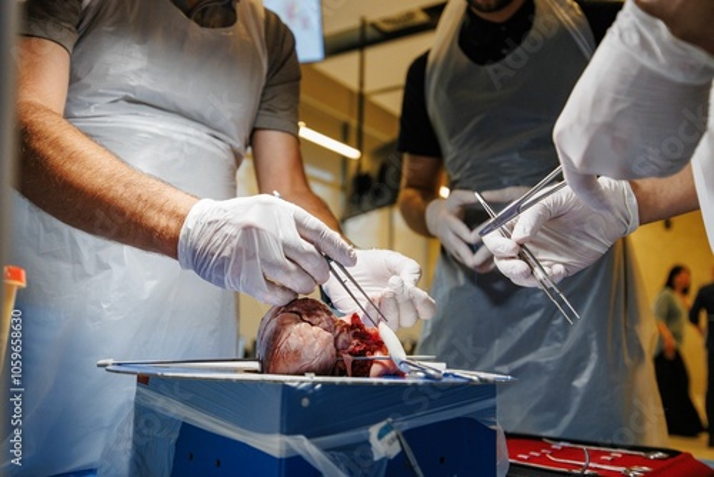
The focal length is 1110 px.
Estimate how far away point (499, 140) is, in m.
1.592
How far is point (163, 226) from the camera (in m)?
1.126
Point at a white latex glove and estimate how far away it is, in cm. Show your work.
Location: (260, 247)
Edge pixels: (180, 236), (353, 262)
Span in pixels = sqrt((353 - 180)**2 + (262 - 236)**2) = 175 px
True span ~ 17.4 cm
Distance from the camera = focal length * true span / span in pixels = 1110 * 17.4 / 175 = 110.4 cm
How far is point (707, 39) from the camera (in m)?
0.887
